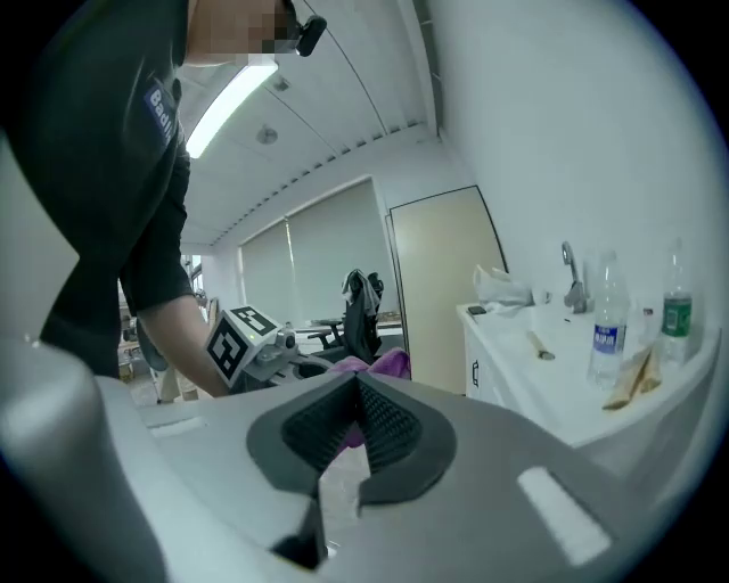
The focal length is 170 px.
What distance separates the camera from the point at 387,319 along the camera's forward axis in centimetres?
241.1

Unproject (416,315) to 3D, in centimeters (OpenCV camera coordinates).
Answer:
(46.5, 24.0, 149.7)

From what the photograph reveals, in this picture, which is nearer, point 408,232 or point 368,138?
point 408,232

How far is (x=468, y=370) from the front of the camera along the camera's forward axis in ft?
3.068

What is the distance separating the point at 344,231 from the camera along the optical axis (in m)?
2.541

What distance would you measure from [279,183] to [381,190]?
5.632ft

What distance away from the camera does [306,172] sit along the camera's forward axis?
93.41 inches

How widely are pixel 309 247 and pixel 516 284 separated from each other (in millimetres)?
2802

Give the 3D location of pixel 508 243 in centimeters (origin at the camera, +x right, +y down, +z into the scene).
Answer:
(110.9, -35.6, 107.6)

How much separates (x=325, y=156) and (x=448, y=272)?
2.311 metres

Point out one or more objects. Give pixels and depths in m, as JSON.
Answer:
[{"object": "cloth", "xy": [392, 366], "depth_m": 0.161}]

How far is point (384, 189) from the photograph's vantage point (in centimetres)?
212.2

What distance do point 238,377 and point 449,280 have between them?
5.065 ft

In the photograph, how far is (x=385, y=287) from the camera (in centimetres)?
236.4

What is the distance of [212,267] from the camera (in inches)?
154.35

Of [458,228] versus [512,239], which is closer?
[512,239]

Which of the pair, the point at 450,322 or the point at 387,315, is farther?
the point at 387,315

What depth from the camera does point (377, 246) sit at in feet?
7.747
